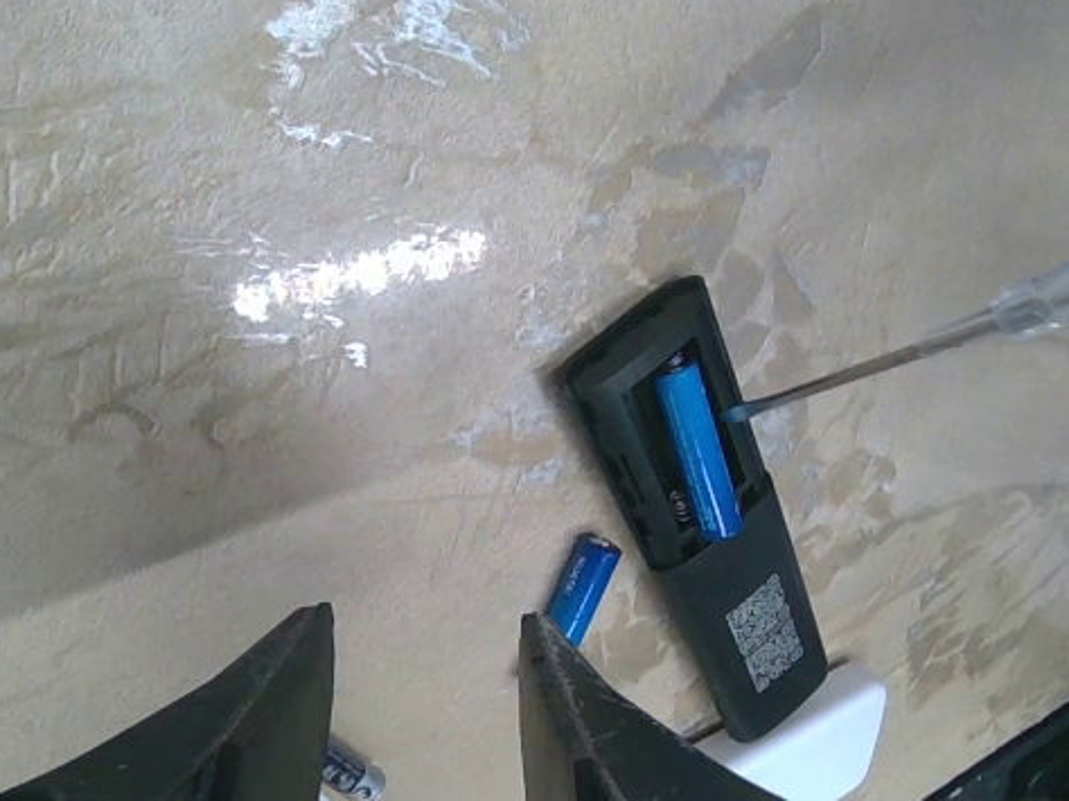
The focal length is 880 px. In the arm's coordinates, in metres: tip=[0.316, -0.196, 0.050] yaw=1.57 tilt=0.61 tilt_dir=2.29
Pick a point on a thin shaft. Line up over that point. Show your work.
Thin shaft: at (864, 364)
Going straight down, the gripper lands at: (341, 528)
Error right in the picture ≈ 0.152 m
Error up in the picture ≈ 0.013 m
Picture right, in the arm's axes = (cos(yaw), sin(yaw)) = (cos(1.57), sin(1.57)) = (0.001, 1.000)
Picture up, in the arm's axes = (-sin(yaw), cos(yaw)) = (-1.000, 0.001)
Move = error right × picture right + error up × picture up = 0.152 × (0.001, 1.000) + 0.013 × (-1.000, 0.001) = (-0.013, 0.152) m
Target = tip + move = (0.316, -0.196) + (-0.013, 0.152) = (0.303, -0.044) m
Distance to move = √((-0.013)² + 0.152²) = 0.153 m
Already lined up (within 0.02 m)? 0.153 ≥ 0.02, so no
